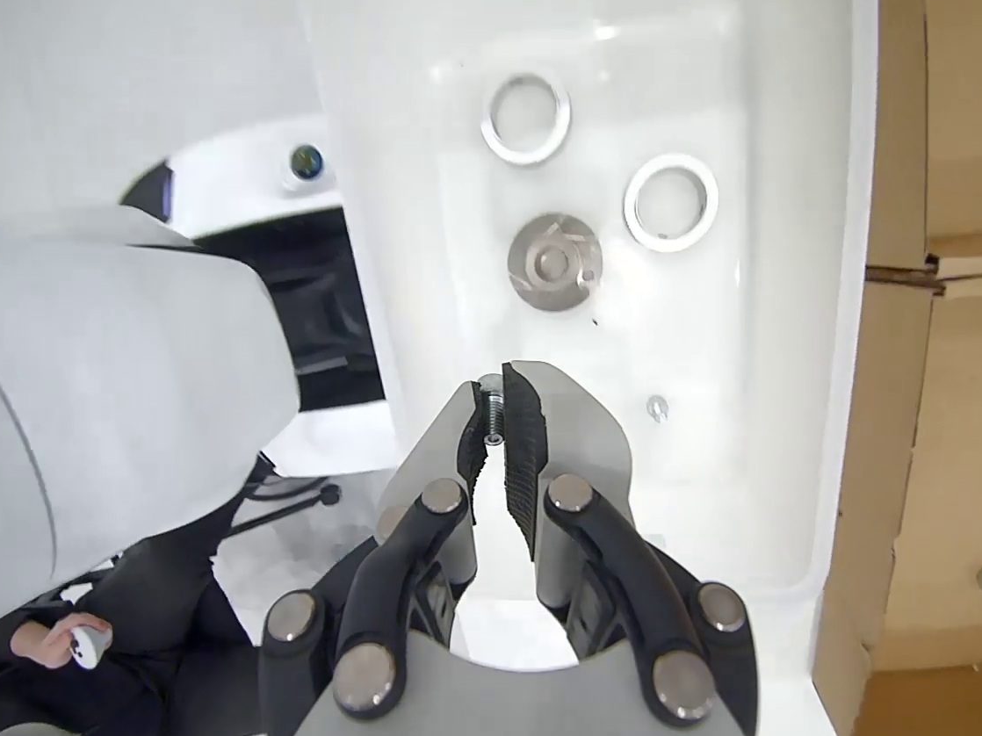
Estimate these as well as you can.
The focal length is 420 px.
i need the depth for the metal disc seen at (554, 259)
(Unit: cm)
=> 23.6 cm
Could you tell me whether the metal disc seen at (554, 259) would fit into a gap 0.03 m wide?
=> no
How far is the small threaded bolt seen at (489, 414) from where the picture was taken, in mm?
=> 125 mm
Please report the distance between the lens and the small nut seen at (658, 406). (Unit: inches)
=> 10.6 in
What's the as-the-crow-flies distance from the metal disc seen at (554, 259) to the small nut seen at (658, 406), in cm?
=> 11.3 cm
